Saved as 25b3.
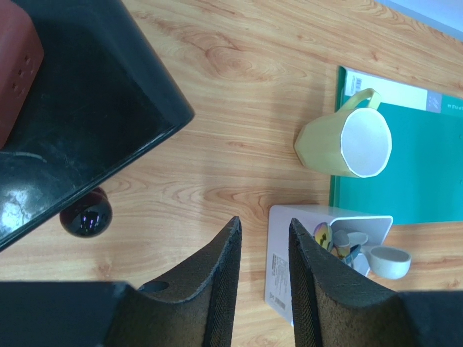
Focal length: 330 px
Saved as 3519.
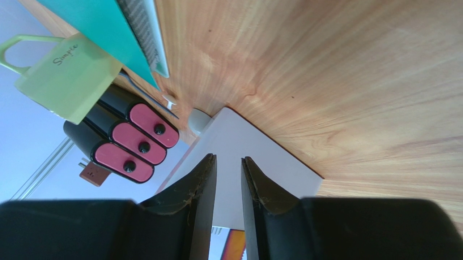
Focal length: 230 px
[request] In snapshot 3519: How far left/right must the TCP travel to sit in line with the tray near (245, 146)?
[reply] right: 1.8 centimetres
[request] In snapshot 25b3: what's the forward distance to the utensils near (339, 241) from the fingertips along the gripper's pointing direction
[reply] 9.4 centimetres
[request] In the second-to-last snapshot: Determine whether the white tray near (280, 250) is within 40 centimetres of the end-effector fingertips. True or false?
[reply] true
